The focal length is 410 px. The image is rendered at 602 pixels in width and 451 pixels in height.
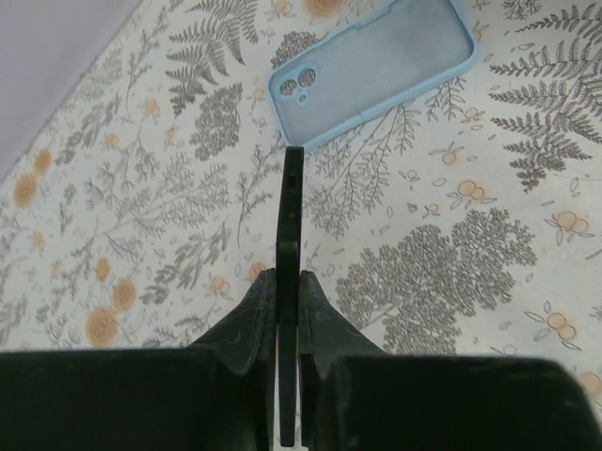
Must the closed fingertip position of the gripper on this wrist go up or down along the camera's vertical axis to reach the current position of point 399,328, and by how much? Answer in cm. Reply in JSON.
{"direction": "down", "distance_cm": 4.9}

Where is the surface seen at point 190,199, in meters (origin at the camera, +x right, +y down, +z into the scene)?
(-0.098, -0.023, 0.357)

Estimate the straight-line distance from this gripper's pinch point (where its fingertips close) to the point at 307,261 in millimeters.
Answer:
155

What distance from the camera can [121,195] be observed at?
1.282ft

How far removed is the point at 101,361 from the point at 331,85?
311 millimetres

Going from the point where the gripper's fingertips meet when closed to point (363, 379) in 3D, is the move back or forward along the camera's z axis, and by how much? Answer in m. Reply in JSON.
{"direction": "back", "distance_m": 0.116}

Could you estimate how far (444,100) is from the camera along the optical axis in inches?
11.16

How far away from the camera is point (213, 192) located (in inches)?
13.71

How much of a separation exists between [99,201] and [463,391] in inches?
16.93

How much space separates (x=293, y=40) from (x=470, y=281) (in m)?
0.24

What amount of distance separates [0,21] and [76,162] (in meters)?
0.14

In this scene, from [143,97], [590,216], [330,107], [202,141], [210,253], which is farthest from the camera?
[143,97]

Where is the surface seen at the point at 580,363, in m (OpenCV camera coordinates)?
(0.159, 0.078, 0.229)

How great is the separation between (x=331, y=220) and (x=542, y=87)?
162 millimetres

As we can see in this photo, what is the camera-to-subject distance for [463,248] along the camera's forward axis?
0.26m

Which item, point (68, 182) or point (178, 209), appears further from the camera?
point (68, 182)

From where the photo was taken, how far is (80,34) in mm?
429

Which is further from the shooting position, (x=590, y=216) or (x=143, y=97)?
(x=143, y=97)

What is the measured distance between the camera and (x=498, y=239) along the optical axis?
0.26 meters

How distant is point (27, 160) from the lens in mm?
461

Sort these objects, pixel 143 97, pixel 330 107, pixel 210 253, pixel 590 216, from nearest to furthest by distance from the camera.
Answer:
1. pixel 590 216
2. pixel 330 107
3. pixel 210 253
4. pixel 143 97

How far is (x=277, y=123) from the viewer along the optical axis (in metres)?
0.34

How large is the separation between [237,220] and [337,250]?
0.09 metres

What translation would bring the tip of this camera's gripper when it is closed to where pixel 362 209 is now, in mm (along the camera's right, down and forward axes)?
(49, -32, 145)

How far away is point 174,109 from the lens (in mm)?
381

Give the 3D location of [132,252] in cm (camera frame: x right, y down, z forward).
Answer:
(-15.8, 2.5, 37.4)

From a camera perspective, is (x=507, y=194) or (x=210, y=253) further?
(x=210, y=253)
